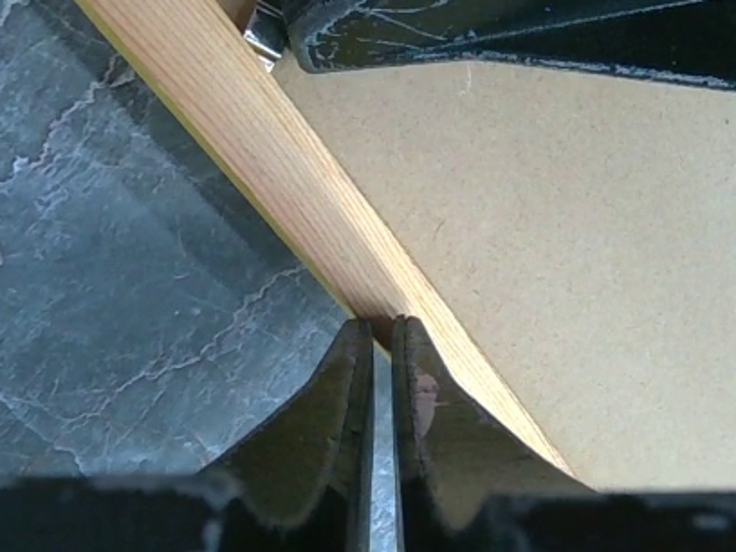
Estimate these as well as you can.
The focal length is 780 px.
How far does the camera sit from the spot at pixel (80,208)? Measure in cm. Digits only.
13.6
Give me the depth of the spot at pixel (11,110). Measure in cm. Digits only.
12.5
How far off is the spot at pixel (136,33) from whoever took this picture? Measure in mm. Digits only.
114
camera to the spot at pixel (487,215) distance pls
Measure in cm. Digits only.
16.5
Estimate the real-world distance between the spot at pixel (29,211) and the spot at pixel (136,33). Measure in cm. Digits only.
3.9
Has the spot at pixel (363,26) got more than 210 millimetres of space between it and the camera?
no
